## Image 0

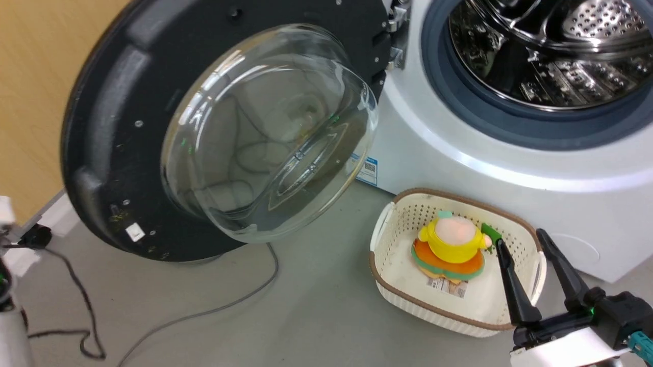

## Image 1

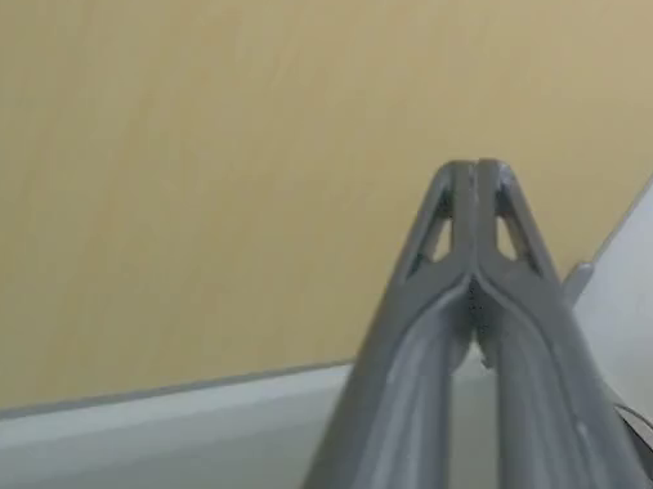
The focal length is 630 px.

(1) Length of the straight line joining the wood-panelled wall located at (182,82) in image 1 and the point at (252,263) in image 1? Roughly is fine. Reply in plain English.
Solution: About 0.24 metres, straight-line.
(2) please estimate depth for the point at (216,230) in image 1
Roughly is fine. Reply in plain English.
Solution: Approximately 0.69 metres.
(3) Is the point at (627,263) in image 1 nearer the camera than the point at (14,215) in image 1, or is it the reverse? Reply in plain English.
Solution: The point at (14,215) in image 1 is closest.
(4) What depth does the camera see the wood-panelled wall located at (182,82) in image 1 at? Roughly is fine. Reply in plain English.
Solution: About 0.56 metres.
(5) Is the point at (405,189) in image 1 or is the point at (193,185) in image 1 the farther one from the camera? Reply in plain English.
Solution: The farther one is the point at (405,189) in image 1.
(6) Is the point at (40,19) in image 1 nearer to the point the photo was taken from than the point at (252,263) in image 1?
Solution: Yes
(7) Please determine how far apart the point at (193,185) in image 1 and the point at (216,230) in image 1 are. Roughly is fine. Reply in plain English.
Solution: Straight line: 0.07 metres.
